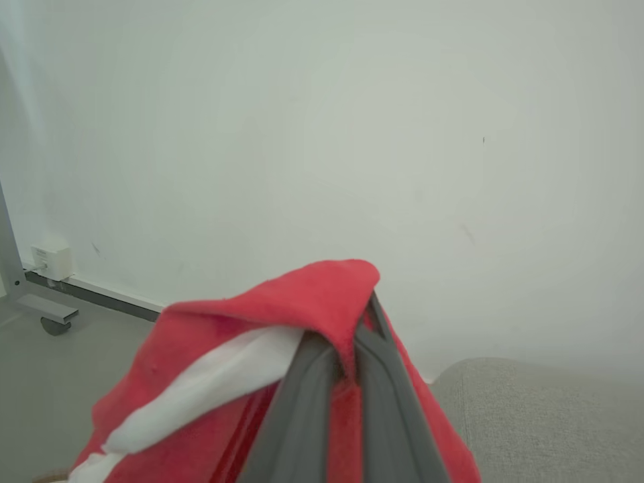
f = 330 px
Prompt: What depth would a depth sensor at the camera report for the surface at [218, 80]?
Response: about 65.8 cm

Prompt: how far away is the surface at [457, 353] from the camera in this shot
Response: about 66.3 cm

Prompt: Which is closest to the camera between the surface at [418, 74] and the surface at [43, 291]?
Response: the surface at [418, 74]

